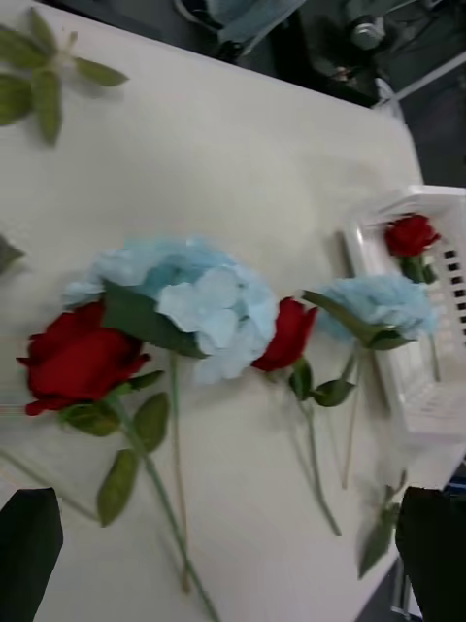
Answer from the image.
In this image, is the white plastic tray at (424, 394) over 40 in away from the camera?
no
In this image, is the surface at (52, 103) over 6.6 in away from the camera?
yes
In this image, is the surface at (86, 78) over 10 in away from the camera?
yes
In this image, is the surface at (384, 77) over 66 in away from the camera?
yes
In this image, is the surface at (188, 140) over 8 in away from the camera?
yes
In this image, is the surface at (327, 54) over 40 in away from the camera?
yes
